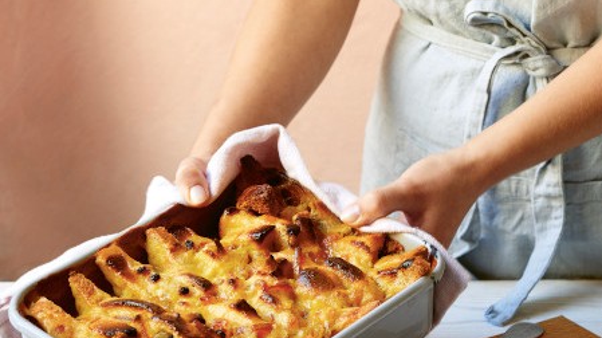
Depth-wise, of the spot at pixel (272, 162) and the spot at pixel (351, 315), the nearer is the spot at pixel (351, 315).
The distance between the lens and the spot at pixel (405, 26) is six feet.
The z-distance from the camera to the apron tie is five feet.
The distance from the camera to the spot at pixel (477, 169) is five feet.
